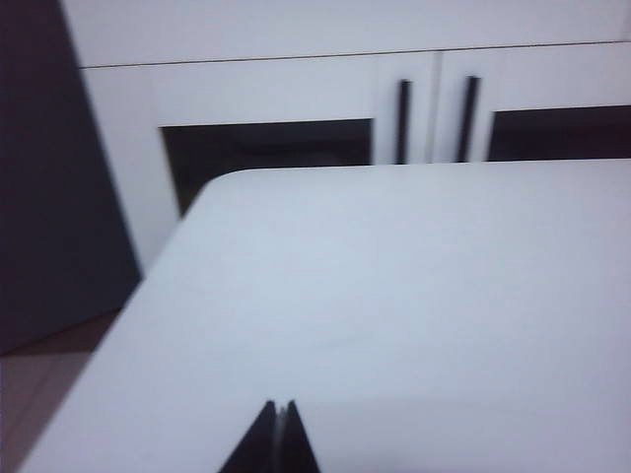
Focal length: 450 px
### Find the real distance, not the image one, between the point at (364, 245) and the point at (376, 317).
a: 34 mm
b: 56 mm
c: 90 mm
c: 90 mm

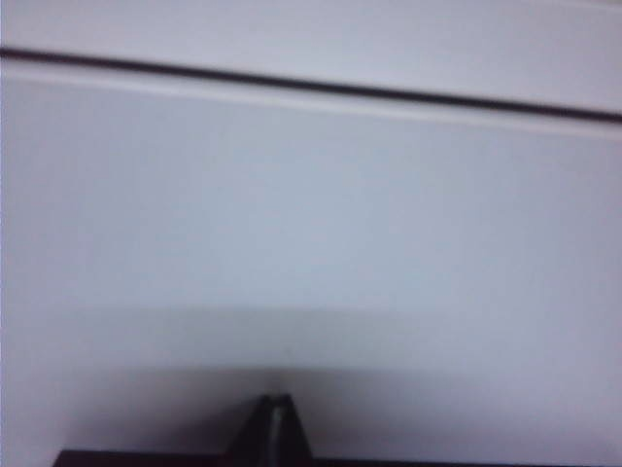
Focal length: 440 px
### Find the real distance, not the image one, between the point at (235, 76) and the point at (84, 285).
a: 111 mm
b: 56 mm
b: 56 mm

